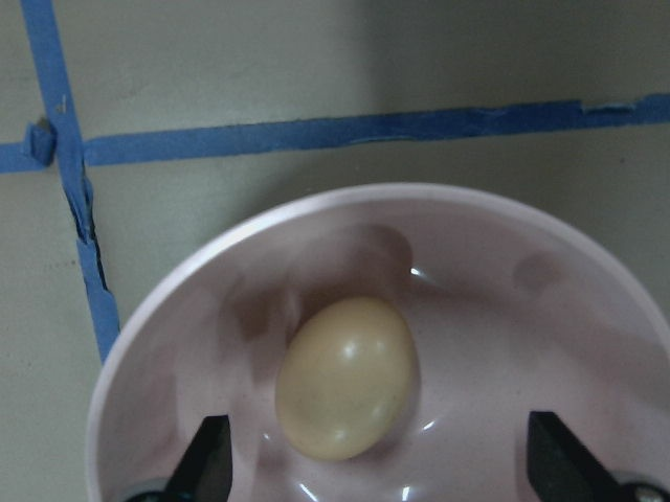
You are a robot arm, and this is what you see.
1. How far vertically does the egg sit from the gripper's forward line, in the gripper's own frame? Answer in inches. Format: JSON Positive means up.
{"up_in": 0.8}
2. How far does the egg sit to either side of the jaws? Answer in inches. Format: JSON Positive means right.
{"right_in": -0.4}
